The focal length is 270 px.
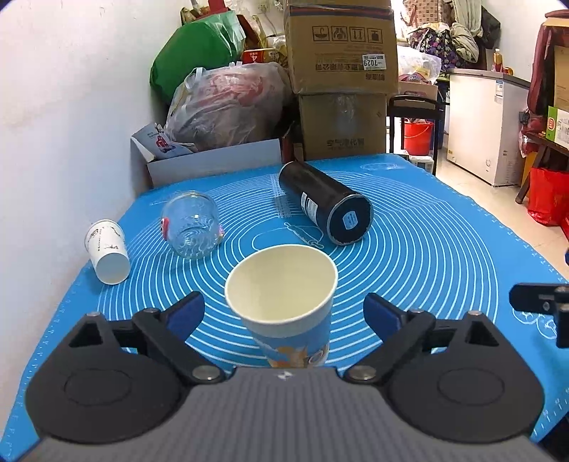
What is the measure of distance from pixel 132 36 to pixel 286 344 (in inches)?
34.76

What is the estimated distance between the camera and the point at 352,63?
0.513 metres

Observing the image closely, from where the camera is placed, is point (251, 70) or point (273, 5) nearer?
point (251, 70)

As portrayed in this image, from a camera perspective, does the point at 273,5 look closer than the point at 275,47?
No

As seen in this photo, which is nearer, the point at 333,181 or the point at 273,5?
the point at 333,181

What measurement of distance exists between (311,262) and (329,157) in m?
0.604

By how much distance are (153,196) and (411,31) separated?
2.542 metres

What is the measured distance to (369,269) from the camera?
11.24 inches

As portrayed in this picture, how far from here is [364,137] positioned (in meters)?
0.687

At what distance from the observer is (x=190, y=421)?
0.042 meters

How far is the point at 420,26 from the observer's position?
1600 millimetres

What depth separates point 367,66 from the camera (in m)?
0.516

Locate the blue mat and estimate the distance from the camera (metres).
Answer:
(445, 256), 0.284 metres

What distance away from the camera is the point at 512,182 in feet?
4.845

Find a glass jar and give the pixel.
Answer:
(192, 226)

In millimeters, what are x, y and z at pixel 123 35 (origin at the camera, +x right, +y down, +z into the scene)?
(-451, -549, 477)

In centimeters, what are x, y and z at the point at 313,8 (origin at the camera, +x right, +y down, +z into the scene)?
(6.1, -50.5, 43.7)

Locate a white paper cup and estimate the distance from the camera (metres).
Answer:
(107, 252), 0.281 metres

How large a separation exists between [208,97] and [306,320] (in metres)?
0.690

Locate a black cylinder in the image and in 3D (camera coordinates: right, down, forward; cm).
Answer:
[325,203], at (4.6, -3.5, 31.1)

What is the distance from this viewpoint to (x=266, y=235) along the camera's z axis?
36.9cm
